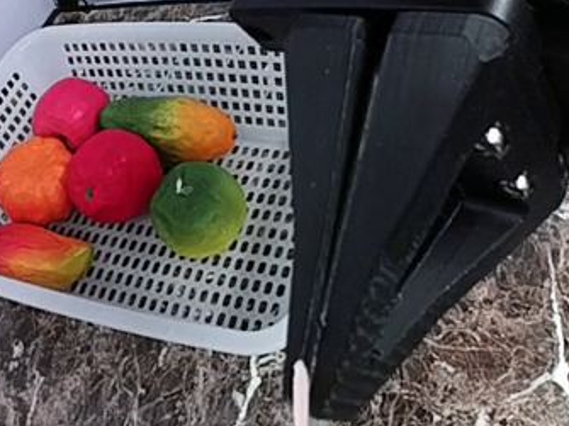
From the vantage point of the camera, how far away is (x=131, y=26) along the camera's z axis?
1.608 feet

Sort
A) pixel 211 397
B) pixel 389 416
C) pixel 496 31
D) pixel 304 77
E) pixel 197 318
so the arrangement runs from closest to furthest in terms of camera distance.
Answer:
pixel 496 31 → pixel 304 77 → pixel 389 416 → pixel 211 397 → pixel 197 318

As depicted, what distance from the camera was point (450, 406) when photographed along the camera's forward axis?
0.369 meters

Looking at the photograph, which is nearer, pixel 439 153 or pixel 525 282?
pixel 439 153

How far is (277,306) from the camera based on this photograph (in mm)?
429

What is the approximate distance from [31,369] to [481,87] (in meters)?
0.439

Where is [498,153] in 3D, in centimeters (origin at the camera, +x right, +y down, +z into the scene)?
(4.1, -1.1, 10.6)

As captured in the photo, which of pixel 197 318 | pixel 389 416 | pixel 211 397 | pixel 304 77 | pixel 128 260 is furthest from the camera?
pixel 128 260

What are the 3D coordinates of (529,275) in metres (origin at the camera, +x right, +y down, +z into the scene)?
(0.184, 0.048, 0.412)

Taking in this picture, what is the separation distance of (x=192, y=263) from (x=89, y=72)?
222mm

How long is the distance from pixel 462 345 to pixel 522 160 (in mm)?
310

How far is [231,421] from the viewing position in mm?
387

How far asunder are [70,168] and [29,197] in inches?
1.77

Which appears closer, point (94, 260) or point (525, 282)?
point (525, 282)

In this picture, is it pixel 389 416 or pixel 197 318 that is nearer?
pixel 389 416

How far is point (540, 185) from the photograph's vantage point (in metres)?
0.120

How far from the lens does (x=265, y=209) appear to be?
476 mm

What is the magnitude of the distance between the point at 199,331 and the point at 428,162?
244 millimetres

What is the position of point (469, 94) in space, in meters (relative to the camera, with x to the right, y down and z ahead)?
(0.030, -0.019, 0.090)

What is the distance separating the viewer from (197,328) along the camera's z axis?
0.318 m

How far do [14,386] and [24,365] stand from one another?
19 millimetres

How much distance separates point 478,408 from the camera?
36.4 cm

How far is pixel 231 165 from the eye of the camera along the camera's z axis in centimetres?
50.8
